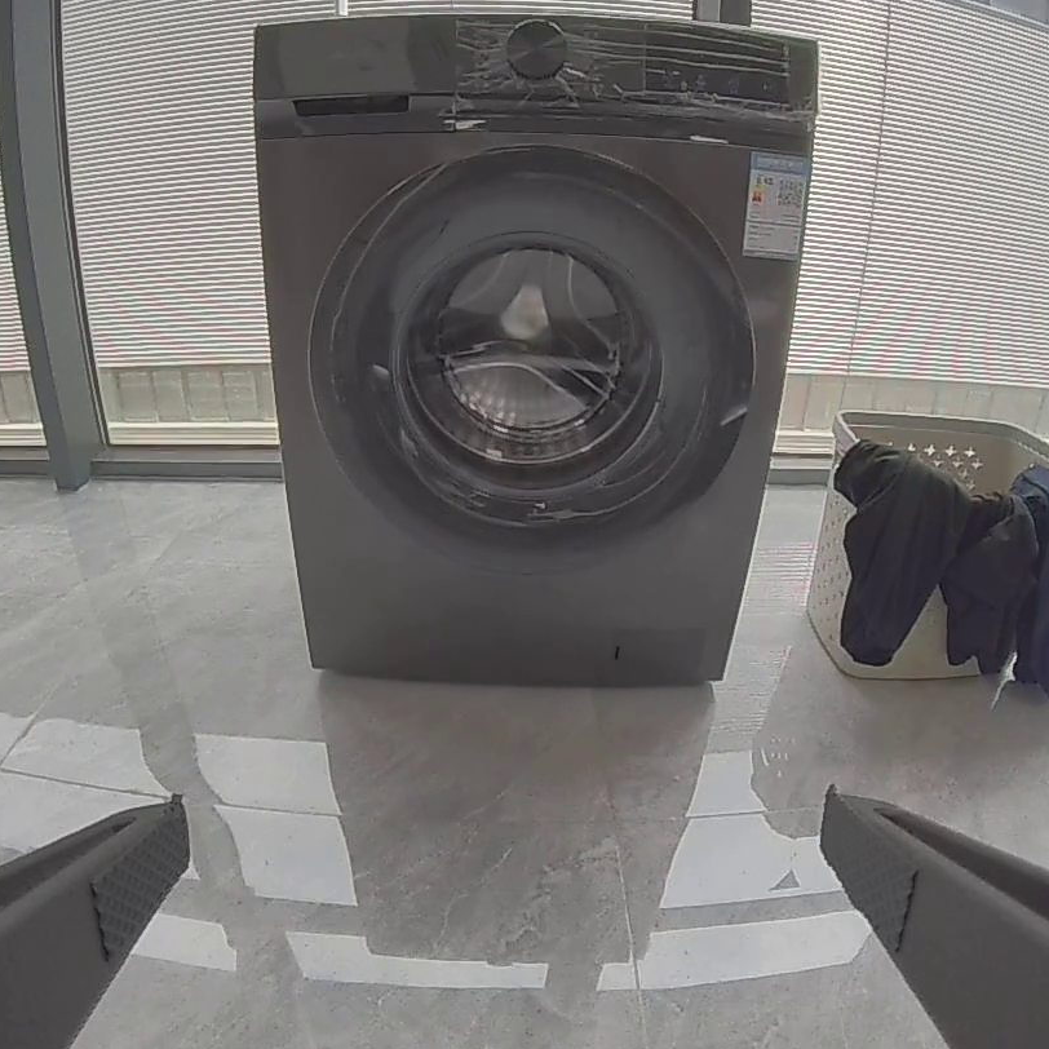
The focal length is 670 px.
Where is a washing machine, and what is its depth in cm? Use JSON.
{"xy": [530, 237], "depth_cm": 67.8}
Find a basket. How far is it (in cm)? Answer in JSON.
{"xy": [986, 456], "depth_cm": 99.4}
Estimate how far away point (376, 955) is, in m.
0.57
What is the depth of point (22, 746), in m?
0.77
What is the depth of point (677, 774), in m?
0.78
